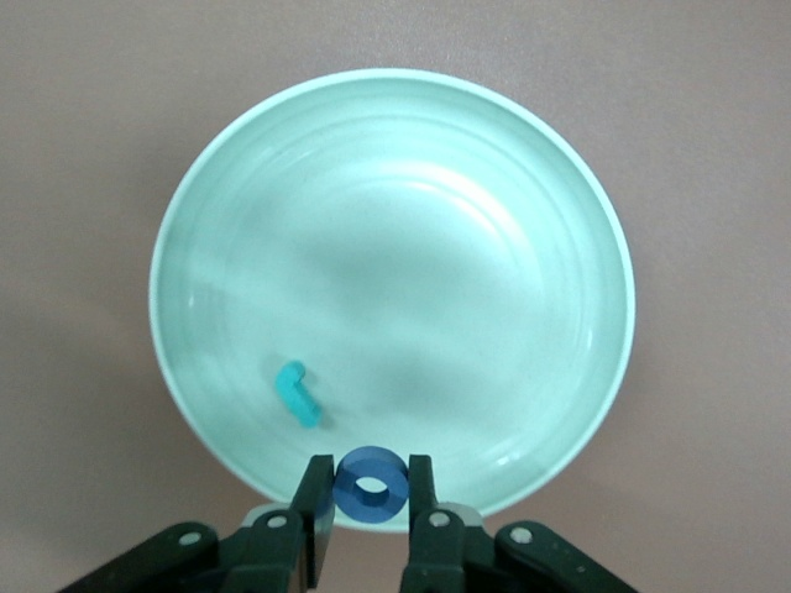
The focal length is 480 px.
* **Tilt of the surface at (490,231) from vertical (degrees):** 86°
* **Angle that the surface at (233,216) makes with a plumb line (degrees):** 65°
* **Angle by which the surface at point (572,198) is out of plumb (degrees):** 58°
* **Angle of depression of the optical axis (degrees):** 74°
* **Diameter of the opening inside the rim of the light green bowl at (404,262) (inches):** 7 inches
